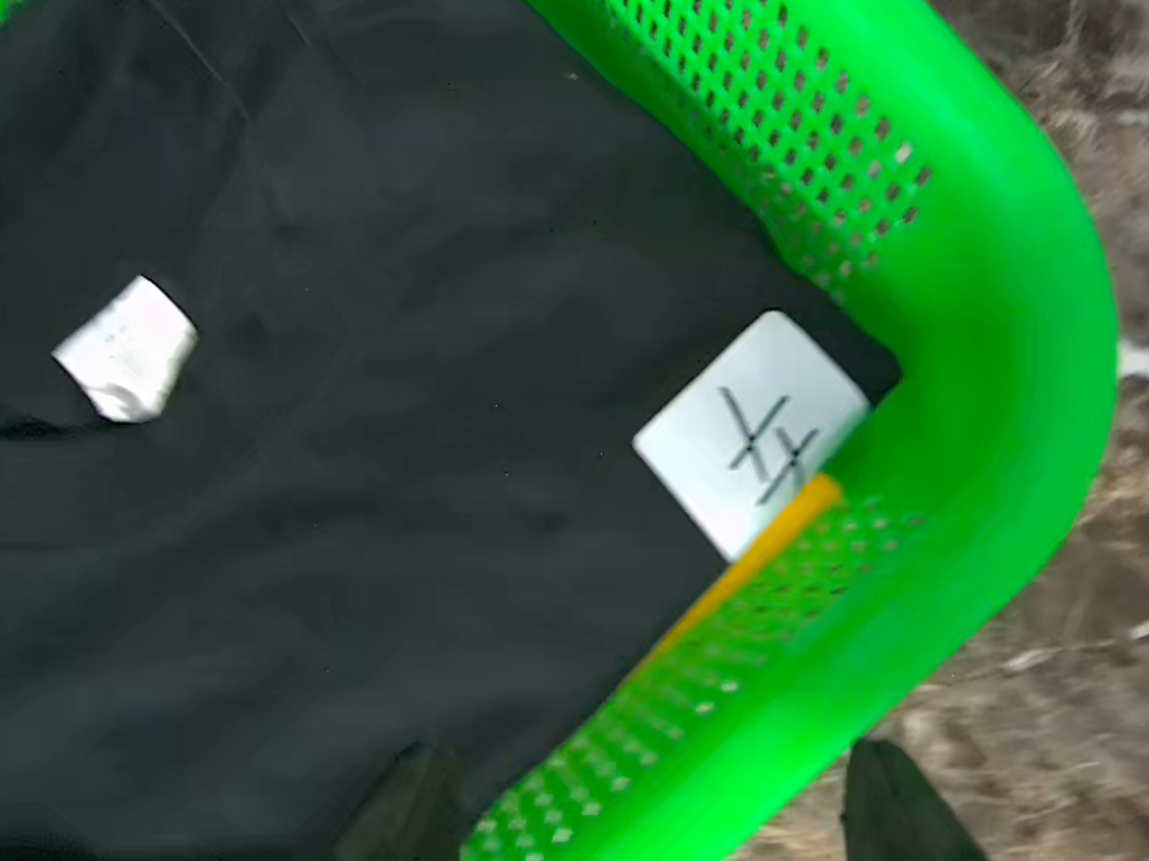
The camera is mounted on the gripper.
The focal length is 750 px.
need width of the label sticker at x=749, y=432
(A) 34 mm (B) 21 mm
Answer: A
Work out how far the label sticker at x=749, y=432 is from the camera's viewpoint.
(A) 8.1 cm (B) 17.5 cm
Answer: B
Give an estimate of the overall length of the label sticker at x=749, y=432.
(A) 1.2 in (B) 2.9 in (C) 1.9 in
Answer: C
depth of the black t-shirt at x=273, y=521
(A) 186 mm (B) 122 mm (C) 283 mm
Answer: A
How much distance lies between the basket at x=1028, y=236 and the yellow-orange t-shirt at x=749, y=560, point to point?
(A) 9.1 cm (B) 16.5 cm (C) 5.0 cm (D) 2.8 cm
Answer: A
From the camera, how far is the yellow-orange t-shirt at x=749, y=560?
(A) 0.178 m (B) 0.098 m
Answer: A
